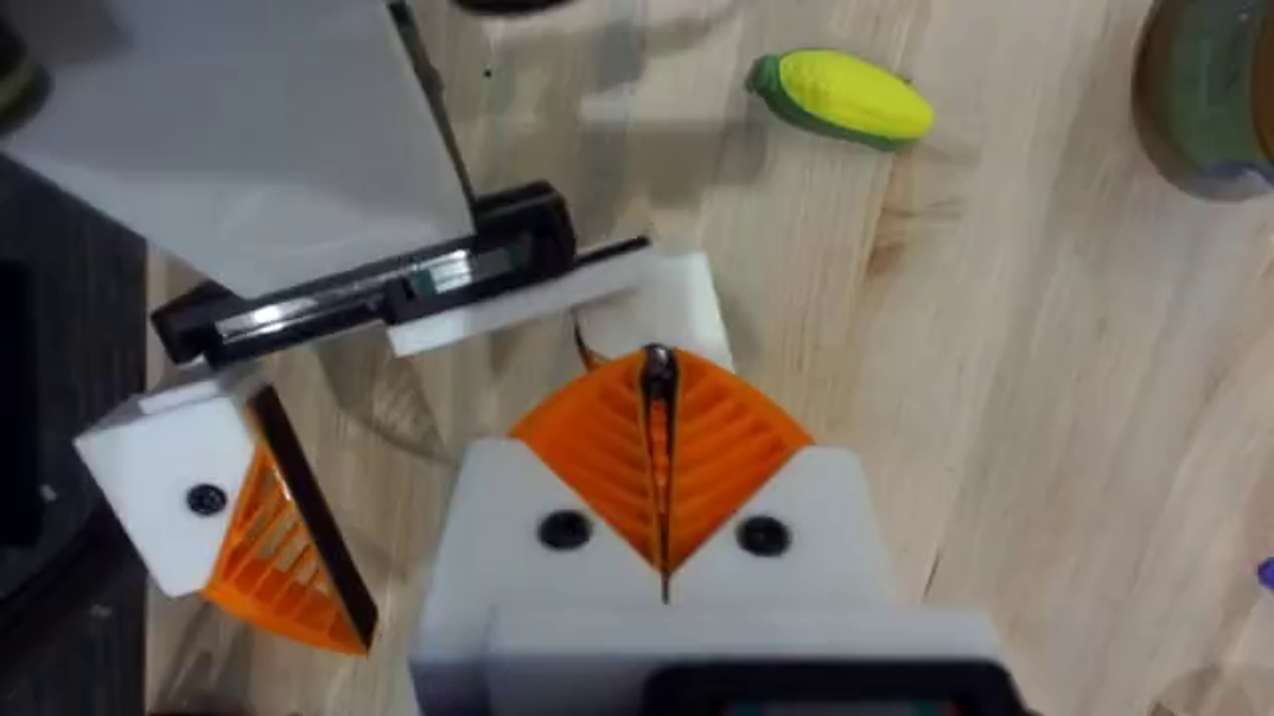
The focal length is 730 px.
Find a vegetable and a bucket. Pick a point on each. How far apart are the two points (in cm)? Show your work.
Vegetable: pixel (847, 92), depth ≈ 33.7 cm
Bucket: pixel (1215, 90), depth ≈ 32.9 cm
Offset across the image ≈ 16.4 cm
Depth offset = 33.7 − 32.9 = 0.8 cm
Distance = √(offset across the image² + depth offset²) = √(16.4² + 0.8²) = 16.4 cm
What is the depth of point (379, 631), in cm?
41.9
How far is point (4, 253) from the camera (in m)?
1.149
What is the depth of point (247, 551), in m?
0.210
